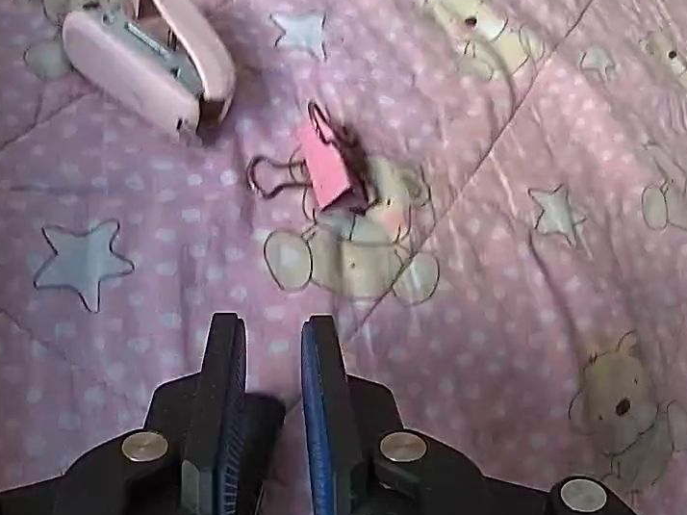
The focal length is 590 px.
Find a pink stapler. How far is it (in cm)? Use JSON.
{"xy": [155, 54], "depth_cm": 18.6}
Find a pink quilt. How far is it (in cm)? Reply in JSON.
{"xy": [609, 263], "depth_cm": 20.7}
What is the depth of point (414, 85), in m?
0.234
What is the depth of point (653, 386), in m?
0.181
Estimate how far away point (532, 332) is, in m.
0.183
